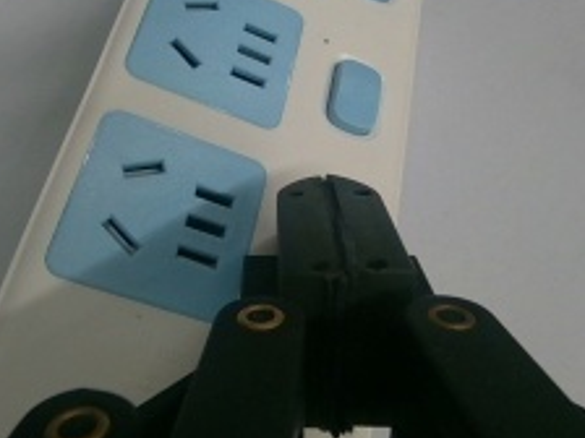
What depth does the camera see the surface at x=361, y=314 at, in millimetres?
about 79 millimetres
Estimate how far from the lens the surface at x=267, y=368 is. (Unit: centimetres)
about 6.3 centimetres
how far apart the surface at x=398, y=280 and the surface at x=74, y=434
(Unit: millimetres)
about 44 millimetres
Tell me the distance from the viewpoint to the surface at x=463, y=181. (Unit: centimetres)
about 17.5 centimetres
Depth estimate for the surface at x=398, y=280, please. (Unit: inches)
about 3.1 inches
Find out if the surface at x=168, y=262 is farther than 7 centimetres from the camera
yes
